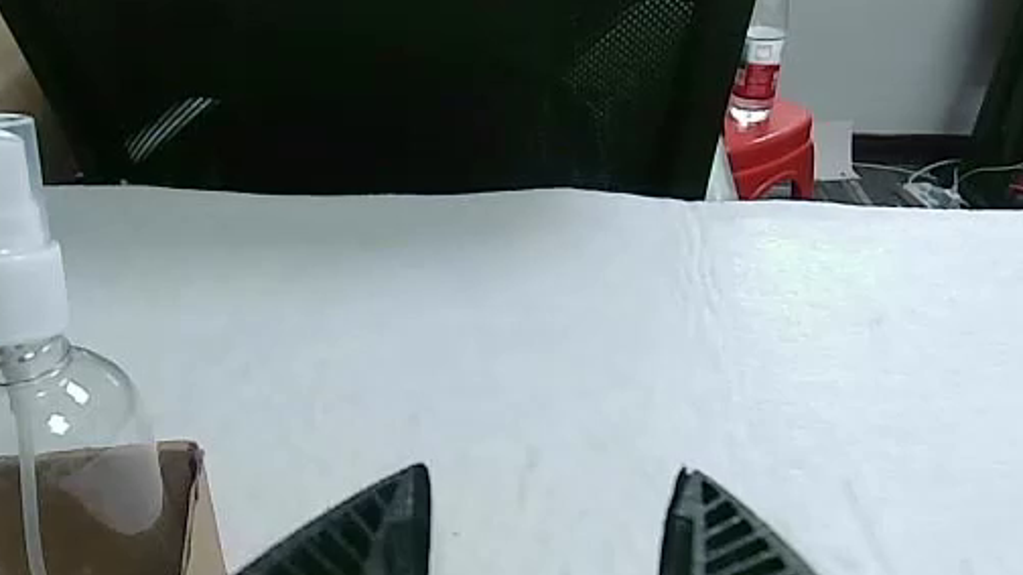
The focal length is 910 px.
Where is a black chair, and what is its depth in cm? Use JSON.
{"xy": [352, 29], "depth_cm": 52.6}
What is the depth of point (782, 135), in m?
1.288
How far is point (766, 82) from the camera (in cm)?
124.6
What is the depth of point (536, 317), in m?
0.374
